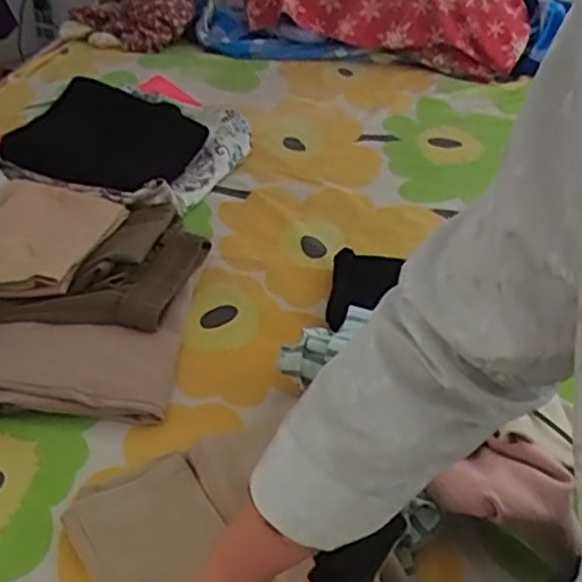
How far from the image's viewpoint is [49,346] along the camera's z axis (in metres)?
0.74

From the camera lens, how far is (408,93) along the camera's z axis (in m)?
1.39

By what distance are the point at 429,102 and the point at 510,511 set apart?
38.70 inches

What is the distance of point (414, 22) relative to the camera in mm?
1423

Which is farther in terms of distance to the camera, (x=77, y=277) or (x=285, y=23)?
(x=285, y=23)

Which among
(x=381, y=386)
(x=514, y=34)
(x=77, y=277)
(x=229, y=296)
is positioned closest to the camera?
(x=381, y=386)

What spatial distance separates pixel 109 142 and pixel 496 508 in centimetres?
77.5

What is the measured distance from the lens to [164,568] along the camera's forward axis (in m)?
0.58

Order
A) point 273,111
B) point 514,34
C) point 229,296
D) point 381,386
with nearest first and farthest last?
point 381,386 → point 229,296 → point 273,111 → point 514,34

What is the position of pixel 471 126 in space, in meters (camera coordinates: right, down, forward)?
(0.329, -0.299, 1.276)

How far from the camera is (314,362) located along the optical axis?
68.1 centimetres

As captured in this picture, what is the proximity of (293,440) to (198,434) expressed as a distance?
0.30m

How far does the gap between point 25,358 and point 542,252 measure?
56.4 cm

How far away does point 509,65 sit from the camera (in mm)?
1476

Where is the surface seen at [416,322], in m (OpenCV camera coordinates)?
(0.070, 0.018, 0.390)

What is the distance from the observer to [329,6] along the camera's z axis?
1461 mm

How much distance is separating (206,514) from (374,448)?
0.26 metres

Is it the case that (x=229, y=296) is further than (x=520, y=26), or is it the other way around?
(x=520, y=26)

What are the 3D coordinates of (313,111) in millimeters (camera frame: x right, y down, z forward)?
(42, -341, 1338)

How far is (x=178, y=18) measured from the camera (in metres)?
1.53

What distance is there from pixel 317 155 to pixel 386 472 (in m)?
0.86

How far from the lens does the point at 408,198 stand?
1.11m

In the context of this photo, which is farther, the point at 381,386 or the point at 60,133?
the point at 60,133
